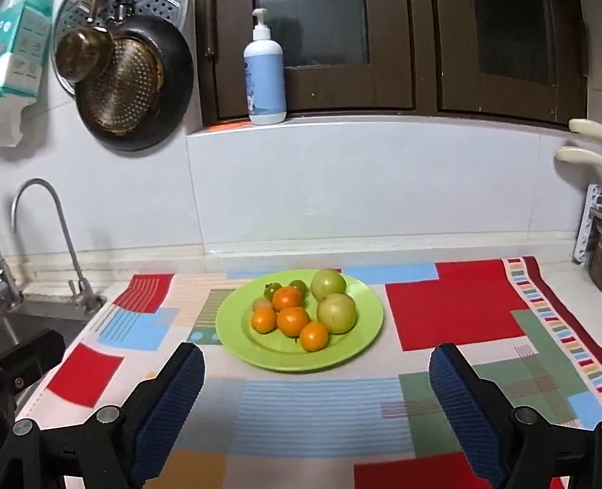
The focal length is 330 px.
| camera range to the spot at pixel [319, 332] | 37.1 centimetres |
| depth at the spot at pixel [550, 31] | 41.1 centimetres |
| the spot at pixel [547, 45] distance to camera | 42.6 centimetres |
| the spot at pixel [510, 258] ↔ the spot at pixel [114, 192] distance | 71.1 centimetres |
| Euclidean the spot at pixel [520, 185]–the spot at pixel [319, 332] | 42.5 centimetres |
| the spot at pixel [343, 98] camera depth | 51.4 centimetres |
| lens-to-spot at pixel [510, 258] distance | 50.1 centimetres |
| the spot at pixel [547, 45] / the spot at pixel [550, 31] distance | 3.5 centimetres |
